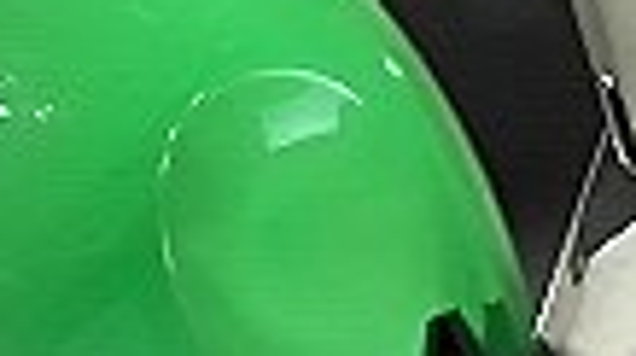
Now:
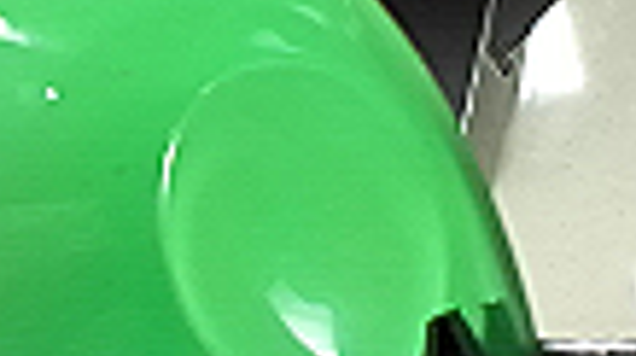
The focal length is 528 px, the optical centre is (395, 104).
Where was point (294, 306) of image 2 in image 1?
out of view
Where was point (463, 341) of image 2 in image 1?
on the gripper
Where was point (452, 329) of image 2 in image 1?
on the gripper
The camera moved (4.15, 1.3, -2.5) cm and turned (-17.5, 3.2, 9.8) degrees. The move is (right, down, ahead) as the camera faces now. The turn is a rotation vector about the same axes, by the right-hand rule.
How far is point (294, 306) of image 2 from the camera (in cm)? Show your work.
In image 1: out of view, so can't triangulate
Depth ≈ 17.7 cm
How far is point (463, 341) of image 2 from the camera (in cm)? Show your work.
In image 1: it moves with the camera, so can't triangulate
Depth ≈ 11.5 cm
